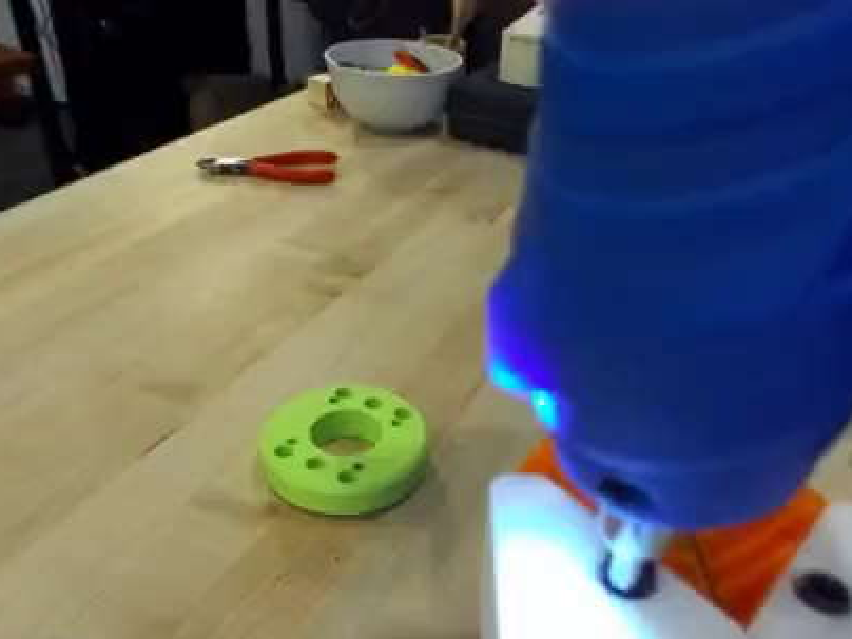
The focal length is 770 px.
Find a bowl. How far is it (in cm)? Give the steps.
Location: (397, 104)
Endpoints: (334, 84), (448, 84)
Span in pixels = 448 - 334 = 114 px
Actual span: about 12.2 cm
Distance = focal length * actual span / span in pixels = 770 * 12.2 / 114 = 82.4 cm
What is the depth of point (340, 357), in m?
0.50
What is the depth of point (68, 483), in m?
0.40
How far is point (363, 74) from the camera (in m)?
0.80
